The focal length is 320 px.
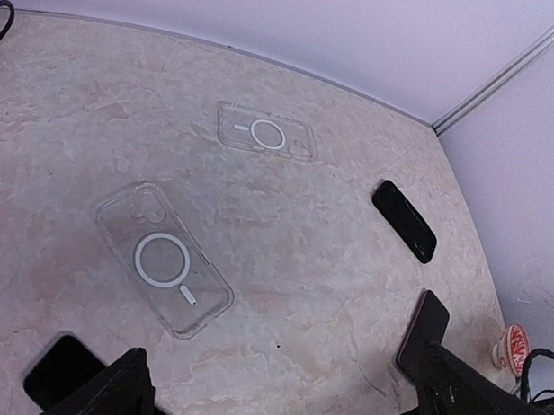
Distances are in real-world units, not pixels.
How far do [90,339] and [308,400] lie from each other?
0.739 feet

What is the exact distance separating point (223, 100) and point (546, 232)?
763mm

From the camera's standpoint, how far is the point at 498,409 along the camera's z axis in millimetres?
50

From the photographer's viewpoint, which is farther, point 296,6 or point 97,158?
point 296,6

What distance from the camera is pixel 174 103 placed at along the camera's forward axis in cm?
38.9

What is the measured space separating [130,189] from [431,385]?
12.31 inches

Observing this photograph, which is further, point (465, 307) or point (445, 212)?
point (445, 212)

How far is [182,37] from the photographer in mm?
465

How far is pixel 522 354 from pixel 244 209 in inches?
24.27

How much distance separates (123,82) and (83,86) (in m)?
0.056

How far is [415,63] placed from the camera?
62.5 centimetres

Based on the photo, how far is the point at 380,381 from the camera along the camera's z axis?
0.346 metres

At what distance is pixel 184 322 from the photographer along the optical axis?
10.84 inches

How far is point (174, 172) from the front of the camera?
0.344m

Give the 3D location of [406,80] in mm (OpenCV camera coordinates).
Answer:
(307, -304, 674)

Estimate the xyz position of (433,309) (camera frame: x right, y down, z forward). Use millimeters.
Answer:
(247, 160, 441)

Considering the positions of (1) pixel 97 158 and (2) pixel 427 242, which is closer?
(1) pixel 97 158

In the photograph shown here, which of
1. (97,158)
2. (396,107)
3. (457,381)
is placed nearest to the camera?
(457,381)

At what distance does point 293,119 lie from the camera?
0.492 m

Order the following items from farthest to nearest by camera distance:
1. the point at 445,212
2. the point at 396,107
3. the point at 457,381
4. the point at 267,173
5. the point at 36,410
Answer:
the point at 396,107 > the point at 445,212 > the point at 267,173 > the point at 36,410 > the point at 457,381

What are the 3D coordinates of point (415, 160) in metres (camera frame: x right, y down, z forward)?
(0.305, -0.104, 0.649)

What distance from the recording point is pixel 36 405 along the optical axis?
170mm

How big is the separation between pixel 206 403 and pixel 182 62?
446 millimetres
